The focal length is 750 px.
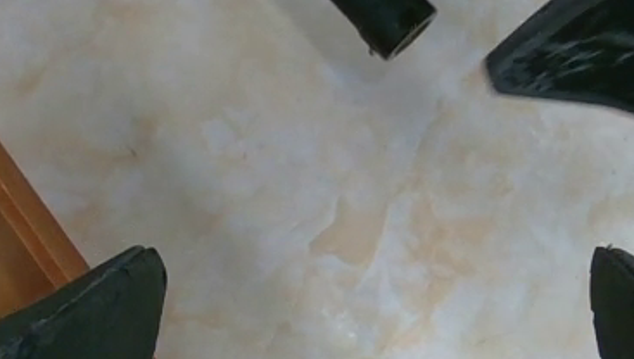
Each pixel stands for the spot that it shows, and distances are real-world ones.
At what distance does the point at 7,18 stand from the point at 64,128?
6.2 centimetres

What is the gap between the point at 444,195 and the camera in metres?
0.36

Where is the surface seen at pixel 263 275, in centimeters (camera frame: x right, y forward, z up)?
(-2.4, 35.4, -4.5)

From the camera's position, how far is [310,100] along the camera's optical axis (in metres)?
0.37

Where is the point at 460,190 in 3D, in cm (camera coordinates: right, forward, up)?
(7.1, 36.2, -0.6)

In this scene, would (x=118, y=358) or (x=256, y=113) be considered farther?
(x=256, y=113)

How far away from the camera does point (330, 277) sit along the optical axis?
13.96 inches

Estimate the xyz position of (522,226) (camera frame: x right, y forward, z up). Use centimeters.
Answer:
(10.1, 36.0, -2.3)

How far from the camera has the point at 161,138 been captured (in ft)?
1.19

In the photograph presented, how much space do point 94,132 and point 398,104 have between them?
0.480ft

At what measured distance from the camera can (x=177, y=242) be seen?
355 millimetres

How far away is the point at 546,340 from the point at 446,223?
0.243 ft

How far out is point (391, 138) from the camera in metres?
0.36

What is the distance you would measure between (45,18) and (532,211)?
25.5cm

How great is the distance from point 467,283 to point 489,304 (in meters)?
0.01

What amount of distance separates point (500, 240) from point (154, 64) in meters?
0.19

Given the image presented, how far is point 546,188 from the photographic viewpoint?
0.36 meters

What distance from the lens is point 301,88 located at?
1.207 feet

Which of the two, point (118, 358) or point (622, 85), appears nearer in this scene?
point (118, 358)

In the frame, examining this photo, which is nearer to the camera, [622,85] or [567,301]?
[622,85]

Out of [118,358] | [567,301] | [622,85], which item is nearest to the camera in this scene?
[118,358]

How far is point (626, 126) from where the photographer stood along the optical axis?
0.37 m

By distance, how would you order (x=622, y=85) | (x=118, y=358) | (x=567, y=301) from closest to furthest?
1. (x=118, y=358)
2. (x=622, y=85)
3. (x=567, y=301)
